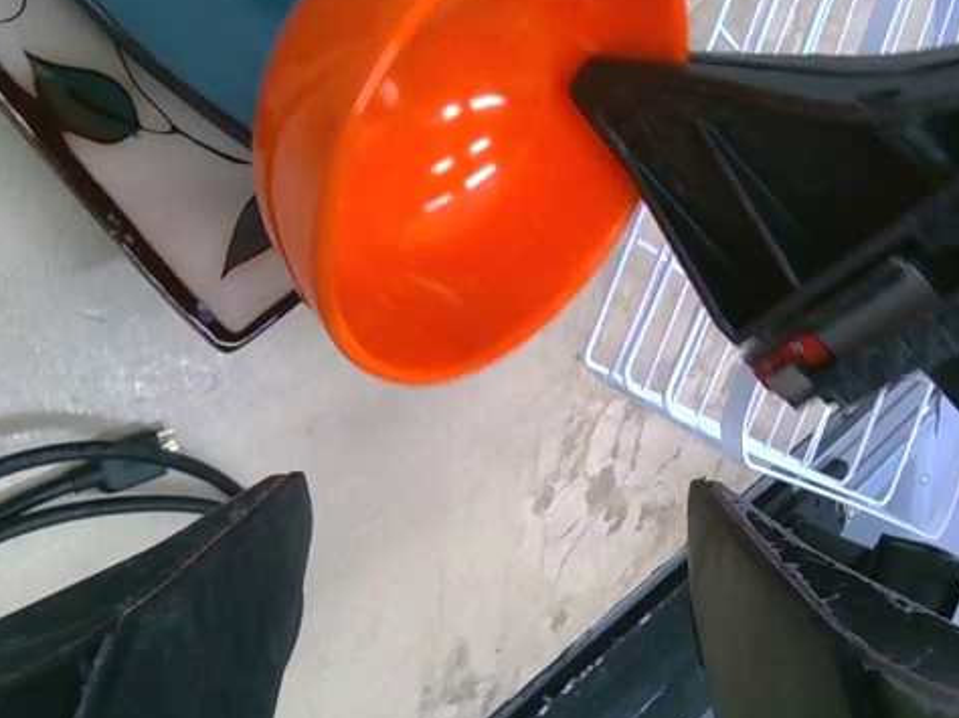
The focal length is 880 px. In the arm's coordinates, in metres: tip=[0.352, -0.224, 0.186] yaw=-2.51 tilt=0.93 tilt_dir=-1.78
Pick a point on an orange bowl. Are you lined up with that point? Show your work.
Orange bowl: pixel (448, 191)
Spot straight below the gripper: (109, 315)
Error right in the picture ≈ 0.048 m
Error up in the picture ≈ 0.042 m
Picture right, in the arm's axes = (cos(yaw), sin(yaw)) = (cos(-2.51), sin(-2.51)) = (-0.807, -0.590)
Picture up, in the arm's axes = (-sin(yaw), cos(yaw)) = (0.590, -0.807)
Move = error right · picture right + error up · picture up = 0.048 · (-0.807, -0.590) + 0.042 · (0.590, -0.807) = (-0.014, -0.062) m
Target = tip + move = (0.352, -0.224) + (-0.014, -0.062) = (0.338, -0.286) m
Distance to move = √((-0.014)² + (-0.062)²) = 0.064 m
Lined up (within 0.02 m)? 0.064 ≥ 0.02, so no
